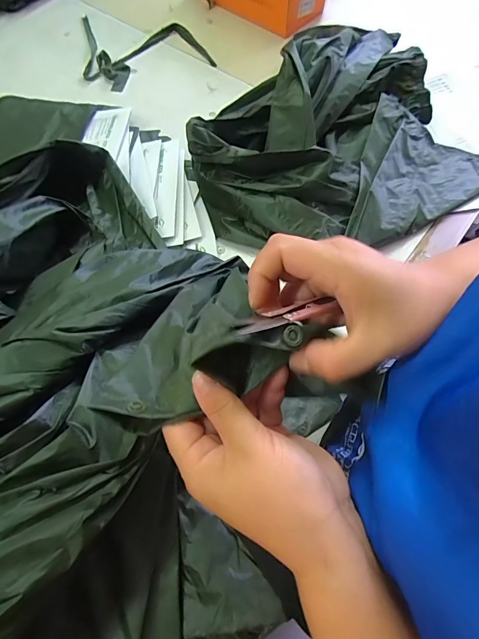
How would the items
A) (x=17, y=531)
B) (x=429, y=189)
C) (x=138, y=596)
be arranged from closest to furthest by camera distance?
(x=17, y=531) → (x=138, y=596) → (x=429, y=189)

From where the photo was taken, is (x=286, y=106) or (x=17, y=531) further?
(x=286, y=106)

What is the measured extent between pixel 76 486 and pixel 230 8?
1.021 m

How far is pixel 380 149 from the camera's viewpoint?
1.914 feet

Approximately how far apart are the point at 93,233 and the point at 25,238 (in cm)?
9.8

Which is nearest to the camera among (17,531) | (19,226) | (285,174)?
(17,531)

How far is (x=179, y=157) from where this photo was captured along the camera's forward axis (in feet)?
1.998

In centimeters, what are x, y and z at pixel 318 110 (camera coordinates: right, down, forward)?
(13.3, -35.0, 58.3)

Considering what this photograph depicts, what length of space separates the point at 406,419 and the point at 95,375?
277 mm

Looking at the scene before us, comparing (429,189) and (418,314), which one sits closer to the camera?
(418,314)

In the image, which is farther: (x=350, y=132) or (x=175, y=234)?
(x=350, y=132)

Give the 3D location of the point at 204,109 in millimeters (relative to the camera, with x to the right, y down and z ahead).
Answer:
(-70, -424, 703)

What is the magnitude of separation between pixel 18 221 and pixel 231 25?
699 millimetres

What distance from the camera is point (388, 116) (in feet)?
1.955

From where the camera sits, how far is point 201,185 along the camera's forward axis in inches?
21.99

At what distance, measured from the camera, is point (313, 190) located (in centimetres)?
51.6

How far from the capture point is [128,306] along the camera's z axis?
1.198ft

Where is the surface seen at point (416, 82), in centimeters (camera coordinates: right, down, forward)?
(31.9, -42.7, 62.7)

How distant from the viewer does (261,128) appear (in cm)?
58.4

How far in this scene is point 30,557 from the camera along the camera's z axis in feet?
0.828

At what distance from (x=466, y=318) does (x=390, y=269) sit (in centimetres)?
4.6

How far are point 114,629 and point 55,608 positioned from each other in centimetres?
6.6

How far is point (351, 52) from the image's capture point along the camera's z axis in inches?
25.50
